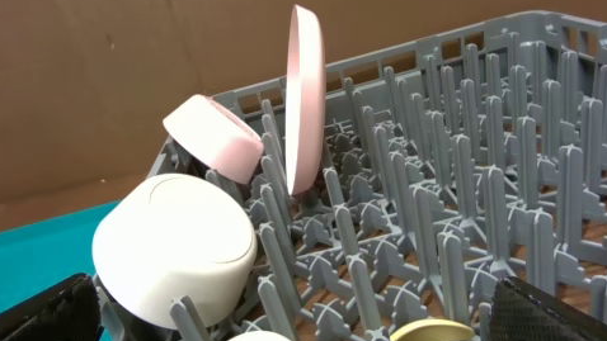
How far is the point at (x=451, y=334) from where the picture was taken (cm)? roughly 24.9 centimeters
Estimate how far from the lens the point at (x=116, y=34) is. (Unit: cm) roughly 55.2 centimeters
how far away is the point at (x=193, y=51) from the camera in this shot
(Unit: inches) roughly 22.3 inches
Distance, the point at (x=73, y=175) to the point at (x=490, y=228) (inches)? roughly 24.7 inches
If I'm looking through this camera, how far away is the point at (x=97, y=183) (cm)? roughly 67.0 centimeters
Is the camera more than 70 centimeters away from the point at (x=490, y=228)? no
